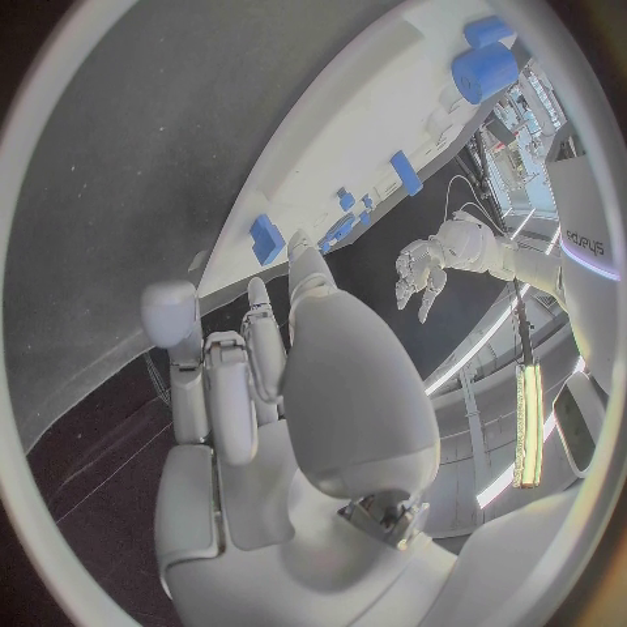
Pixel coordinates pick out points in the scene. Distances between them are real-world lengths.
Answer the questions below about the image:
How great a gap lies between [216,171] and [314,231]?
0.188 meters

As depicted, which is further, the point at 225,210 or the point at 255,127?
the point at 225,210

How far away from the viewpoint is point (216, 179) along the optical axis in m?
0.072

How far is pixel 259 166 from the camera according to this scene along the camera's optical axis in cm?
8.1

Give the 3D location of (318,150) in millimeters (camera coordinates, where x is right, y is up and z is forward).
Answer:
(5, 66, 75)

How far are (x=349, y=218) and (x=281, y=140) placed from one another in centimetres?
23.6

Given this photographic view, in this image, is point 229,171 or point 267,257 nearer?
point 229,171

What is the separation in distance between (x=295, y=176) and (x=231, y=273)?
11.9 centimetres

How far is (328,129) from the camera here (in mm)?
65

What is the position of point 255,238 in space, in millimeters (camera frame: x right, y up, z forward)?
(-38, 44, 121)

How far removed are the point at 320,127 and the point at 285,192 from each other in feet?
0.119

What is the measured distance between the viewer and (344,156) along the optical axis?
92 millimetres

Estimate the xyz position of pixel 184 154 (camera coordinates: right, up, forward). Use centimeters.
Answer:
(-4.9, 5.1, 4.9)

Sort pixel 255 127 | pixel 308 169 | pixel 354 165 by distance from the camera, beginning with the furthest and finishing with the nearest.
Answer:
pixel 354 165
pixel 308 169
pixel 255 127

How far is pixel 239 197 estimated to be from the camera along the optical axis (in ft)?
0.304

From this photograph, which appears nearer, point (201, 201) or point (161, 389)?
point (201, 201)

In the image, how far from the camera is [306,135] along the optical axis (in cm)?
6.7

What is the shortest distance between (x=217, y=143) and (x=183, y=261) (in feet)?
0.242

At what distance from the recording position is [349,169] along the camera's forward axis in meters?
0.111

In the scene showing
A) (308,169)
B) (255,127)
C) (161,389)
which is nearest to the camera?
(255,127)

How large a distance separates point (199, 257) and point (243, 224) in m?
0.040

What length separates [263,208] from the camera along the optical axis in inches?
4.41

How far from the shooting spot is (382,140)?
0.097m
